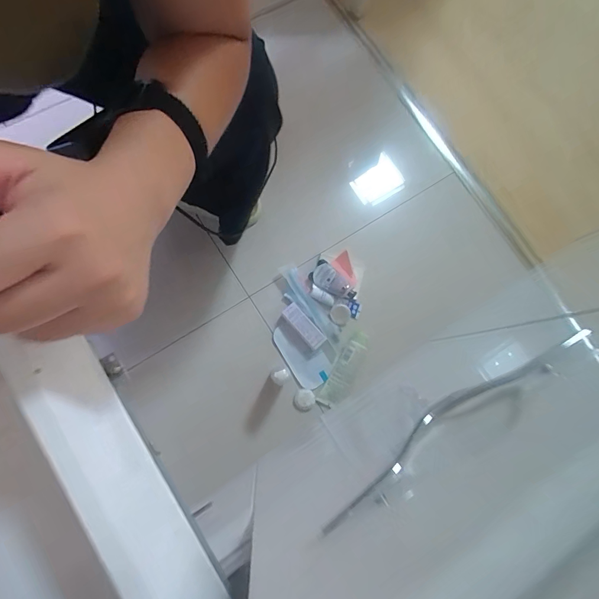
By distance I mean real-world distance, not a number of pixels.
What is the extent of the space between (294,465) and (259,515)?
10.0 centimetres

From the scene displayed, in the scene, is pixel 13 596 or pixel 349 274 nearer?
pixel 13 596

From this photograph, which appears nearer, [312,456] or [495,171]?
[312,456]

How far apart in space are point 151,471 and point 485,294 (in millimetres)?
932

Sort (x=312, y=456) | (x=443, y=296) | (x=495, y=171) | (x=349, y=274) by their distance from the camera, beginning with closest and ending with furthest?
(x=312, y=456), (x=349, y=274), (x=495, y=171), (x=443, y=296)

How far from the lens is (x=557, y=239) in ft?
2.21

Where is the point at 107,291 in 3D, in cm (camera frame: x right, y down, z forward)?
(-8.5, -0.3, 15.8)

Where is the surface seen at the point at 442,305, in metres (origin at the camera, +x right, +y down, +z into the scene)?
(0.449, 0.020, 1.115)

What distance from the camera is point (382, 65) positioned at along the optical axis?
930 millimetres

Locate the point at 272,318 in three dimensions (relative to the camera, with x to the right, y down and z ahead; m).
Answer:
(-0.055, 0.040, 0.728)

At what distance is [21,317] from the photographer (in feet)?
0.48

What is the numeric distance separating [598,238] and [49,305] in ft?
2.40

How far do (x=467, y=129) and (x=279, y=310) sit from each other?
0.79m

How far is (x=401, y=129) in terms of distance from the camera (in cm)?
96.8

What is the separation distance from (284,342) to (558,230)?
551 mm

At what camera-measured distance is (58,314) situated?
0.500ft

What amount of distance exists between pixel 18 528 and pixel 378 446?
575mm

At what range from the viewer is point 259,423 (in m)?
0.68

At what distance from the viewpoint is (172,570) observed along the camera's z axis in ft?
0.71

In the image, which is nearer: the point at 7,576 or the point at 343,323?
the point at 7,576

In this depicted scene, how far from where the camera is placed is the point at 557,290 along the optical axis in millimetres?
747

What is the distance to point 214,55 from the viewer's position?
283mm

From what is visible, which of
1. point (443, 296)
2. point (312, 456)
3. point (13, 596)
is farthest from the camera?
point (443, 296)
